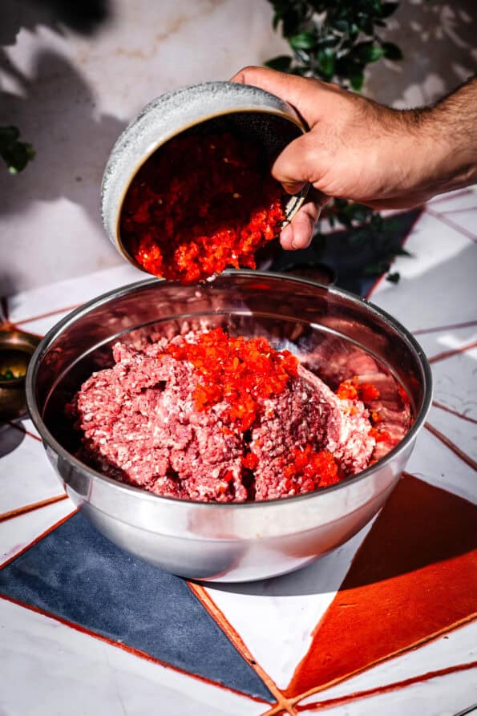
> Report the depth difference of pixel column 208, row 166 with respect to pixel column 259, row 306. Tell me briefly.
Looks like -132 mm.
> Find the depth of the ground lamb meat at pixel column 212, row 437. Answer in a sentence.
It's roughly 667 mm from the lens.
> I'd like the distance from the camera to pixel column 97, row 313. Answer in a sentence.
The depth is 746 mm.
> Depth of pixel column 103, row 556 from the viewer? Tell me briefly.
Somewhere near 697 mm.
